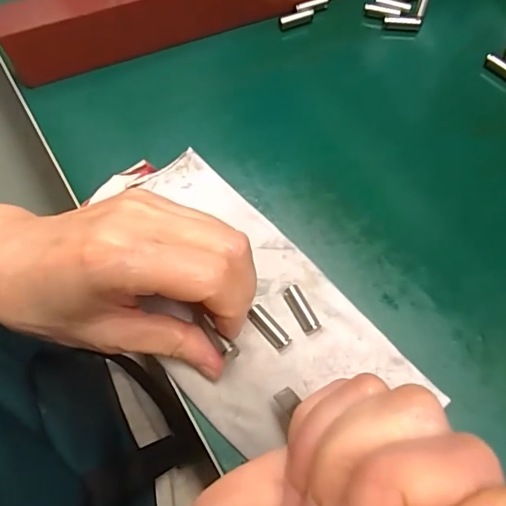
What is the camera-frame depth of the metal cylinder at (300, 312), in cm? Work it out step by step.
Opposite edges: (287, 286), (315, 332)
True span across the view ≈ 2.6 cm
Span in pixels = sqrt((315 - 287)^2 + (332 - 286)^2) = 54 px
Focal length ≈ 440 px
Depth = focal length * true span / span in pixels = 440 * 2.6 / 54 = 21.2 cm
